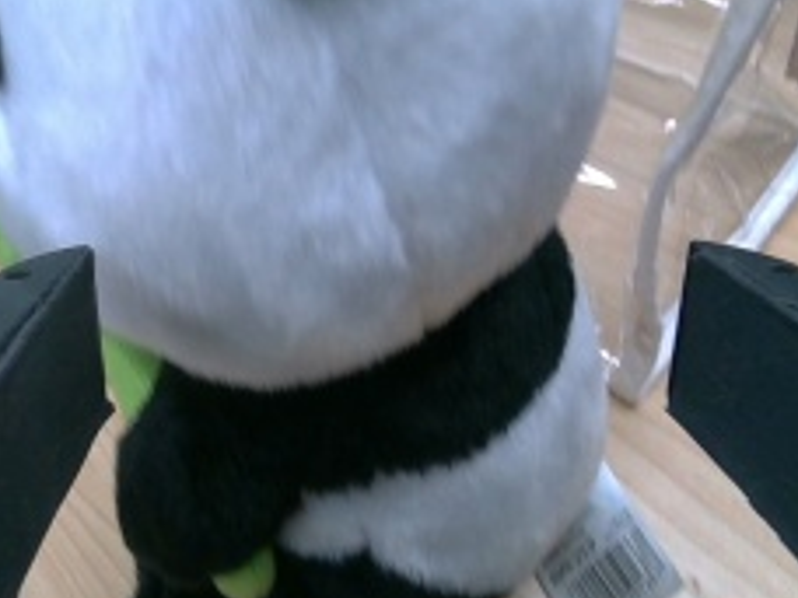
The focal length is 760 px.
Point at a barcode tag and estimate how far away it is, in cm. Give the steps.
Position in the image: (607, 571)
Edges: (548, 593), (645, 530)
Apparent size = √((645 − 548)² + (593 − 530)²) = 116 px
Real size ≈ 3.2 cm
Depth = focal length × real size / apparent size = 760 × 3.2 / 116 = 21.0 cm
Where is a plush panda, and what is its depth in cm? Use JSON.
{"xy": [267, 8], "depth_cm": 10.0}
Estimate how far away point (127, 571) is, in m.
0.21
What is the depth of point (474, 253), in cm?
11.4
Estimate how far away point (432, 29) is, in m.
0.10
